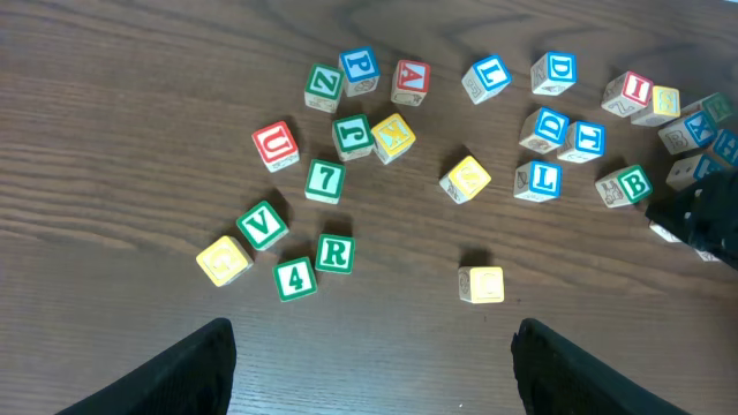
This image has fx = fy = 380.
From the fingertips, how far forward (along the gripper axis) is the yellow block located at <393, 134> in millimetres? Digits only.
256
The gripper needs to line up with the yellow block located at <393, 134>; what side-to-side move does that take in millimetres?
right: 20
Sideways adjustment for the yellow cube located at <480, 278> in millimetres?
right: 94
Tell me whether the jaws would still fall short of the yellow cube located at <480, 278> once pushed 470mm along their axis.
Nope.
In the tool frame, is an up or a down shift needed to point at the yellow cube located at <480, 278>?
down
